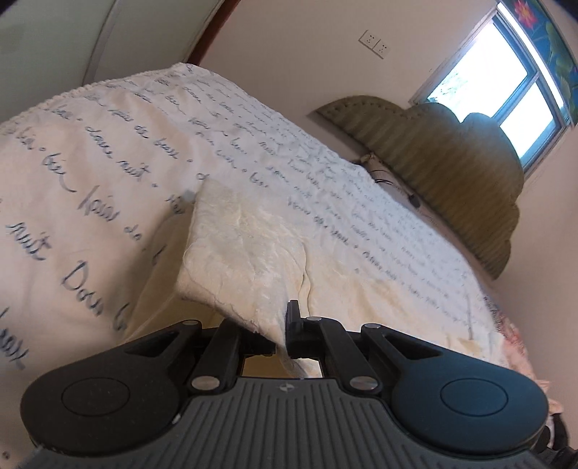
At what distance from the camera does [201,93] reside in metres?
0.450

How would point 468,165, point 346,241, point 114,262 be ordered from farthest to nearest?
point 468,165 → point 346,241 → point 114,262

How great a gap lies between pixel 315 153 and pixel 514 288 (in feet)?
7.799

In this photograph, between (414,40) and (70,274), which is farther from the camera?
(414,40)

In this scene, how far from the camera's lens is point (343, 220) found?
46.5 cm

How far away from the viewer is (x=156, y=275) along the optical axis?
0.613 feet

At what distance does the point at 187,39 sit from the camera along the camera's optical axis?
102.4 centimetres

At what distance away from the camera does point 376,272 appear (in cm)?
41.4

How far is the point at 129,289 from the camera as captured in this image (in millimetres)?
168

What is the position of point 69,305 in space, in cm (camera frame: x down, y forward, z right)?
(4.1, 13.0, -14.2)

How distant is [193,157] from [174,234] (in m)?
0.126

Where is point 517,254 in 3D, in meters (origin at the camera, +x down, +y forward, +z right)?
(0.108, 1.775, 2.092)

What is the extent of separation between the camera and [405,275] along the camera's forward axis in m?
0.483

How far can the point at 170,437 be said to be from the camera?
40mm

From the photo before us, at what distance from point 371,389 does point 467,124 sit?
5.890ft

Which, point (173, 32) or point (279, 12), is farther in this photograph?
point (279, 12)

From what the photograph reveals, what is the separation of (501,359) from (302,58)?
161.7cm
